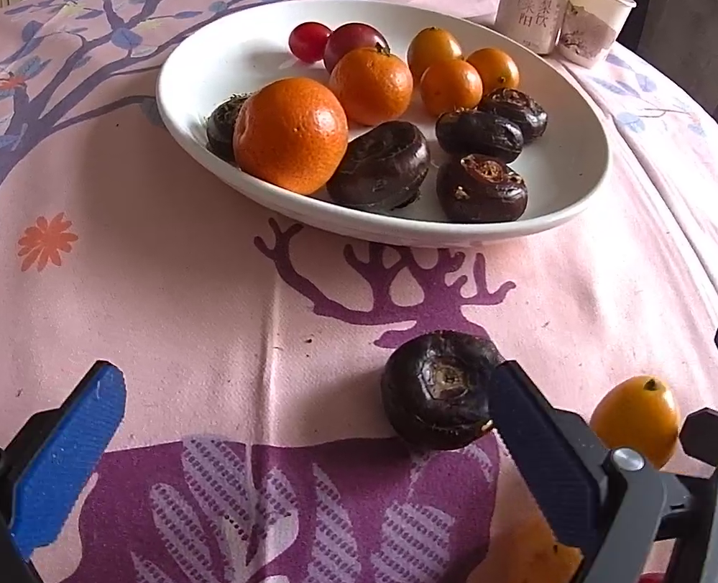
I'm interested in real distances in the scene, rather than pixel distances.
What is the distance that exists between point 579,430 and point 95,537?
0.14m

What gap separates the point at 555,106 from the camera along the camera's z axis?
25.2cm

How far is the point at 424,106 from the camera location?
0.25m

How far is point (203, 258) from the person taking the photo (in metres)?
0.17

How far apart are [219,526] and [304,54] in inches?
10.52

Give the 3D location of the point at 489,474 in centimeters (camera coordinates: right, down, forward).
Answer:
(4.5, 6.3, 13.8)

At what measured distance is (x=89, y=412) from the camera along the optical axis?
0.09 m

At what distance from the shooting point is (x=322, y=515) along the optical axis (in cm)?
12.4

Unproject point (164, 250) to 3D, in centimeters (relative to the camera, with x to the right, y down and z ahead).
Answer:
(-8.0, -1.6, 17.0)

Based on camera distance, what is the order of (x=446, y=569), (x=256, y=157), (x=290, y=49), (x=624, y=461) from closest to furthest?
(x=624, y=461) < (x=446, y=569) < (x=256, y=157) < (x=290, y=49)

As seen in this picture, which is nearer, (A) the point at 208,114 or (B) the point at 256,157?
(B) the point at 256,157

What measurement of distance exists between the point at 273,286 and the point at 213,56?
16.6cm

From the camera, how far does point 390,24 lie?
294mm

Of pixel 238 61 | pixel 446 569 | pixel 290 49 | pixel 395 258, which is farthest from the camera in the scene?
pixel 290 49

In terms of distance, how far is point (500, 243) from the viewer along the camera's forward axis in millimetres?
200

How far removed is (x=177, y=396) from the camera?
0.451 ft

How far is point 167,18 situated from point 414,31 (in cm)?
22.2

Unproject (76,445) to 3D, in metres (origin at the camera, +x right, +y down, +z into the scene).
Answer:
(-0.060, 0.036, 0.078)

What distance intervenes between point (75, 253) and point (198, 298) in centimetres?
6.3

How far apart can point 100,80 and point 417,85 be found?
216mm

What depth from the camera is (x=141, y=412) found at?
0.431 ft

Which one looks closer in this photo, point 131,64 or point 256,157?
point 256,157

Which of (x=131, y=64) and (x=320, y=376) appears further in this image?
(x=131, y=64)
